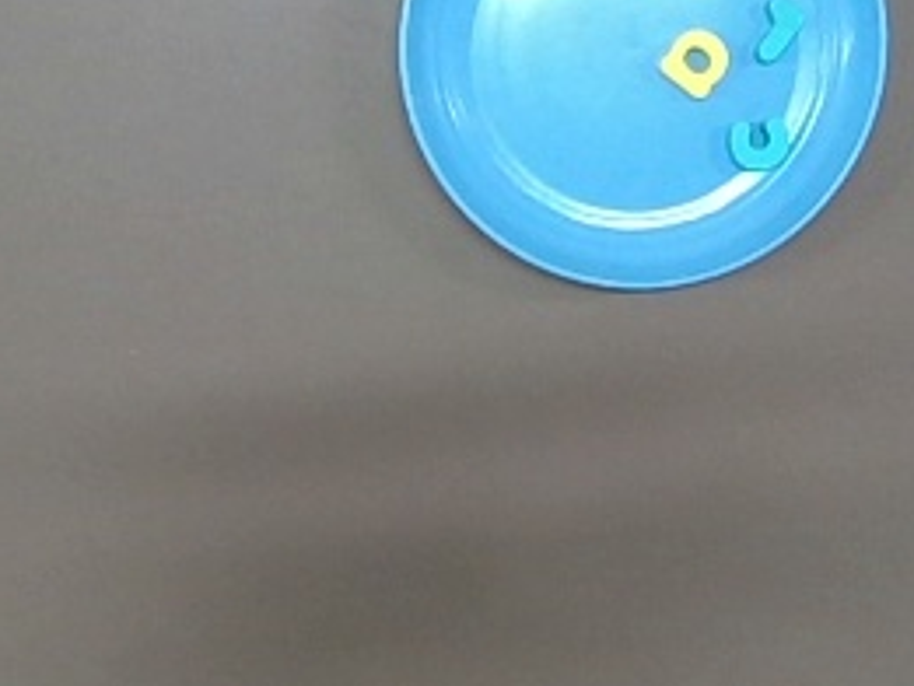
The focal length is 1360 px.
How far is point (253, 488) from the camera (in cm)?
58.9
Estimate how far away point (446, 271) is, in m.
0.58
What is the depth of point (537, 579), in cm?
59.3
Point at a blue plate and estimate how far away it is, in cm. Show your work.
Pixel: (551, 68)
Endpoints: (400, 45), (887, 45)
Apparent size = 887 - 400 = 487 px
Physical size: about 19.8 cm
Distance from the camera = focal length * physical size / apparent size = 1360 * 19.8 / 487 = 55.3 cm
